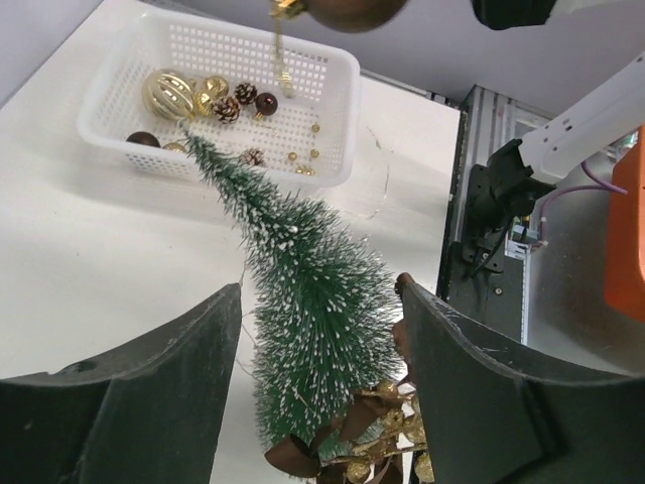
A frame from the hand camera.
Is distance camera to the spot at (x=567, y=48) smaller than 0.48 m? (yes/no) No.
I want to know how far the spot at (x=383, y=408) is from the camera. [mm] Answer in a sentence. The spot at (x=383, y=408) lies at roughly 222 mm from the camera.
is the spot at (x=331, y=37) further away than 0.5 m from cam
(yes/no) Yes.
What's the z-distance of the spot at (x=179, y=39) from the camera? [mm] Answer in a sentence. The z-distance from the camera to the spot at (x=179, y=39) is 615 mm.
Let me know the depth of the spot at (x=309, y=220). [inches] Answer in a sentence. Measured from the camera, the spot at (x=309, y=220) is 7.2 in away.
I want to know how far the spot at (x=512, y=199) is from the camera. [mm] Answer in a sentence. The camera sees the spot at (x=512, y=199) at a depth of 542 mm.
